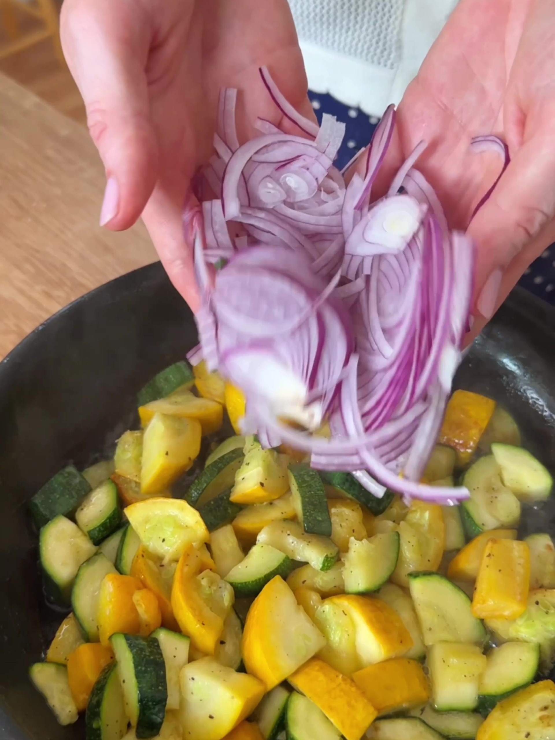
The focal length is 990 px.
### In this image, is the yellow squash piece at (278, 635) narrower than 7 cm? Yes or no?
Yes.

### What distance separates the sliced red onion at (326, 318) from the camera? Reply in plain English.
35.4 cm, roughly.

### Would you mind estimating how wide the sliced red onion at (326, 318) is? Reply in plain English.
Roughly 10.8 cm.

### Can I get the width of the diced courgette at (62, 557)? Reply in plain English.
I'd put it at 2.1 cm.

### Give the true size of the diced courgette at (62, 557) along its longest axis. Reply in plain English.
I'd say 3.6 cm.

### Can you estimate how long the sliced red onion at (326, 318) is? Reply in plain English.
Around 16.5 cm, longest side.

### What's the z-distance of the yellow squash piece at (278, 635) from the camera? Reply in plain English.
I'd estimate 36.5 cm.

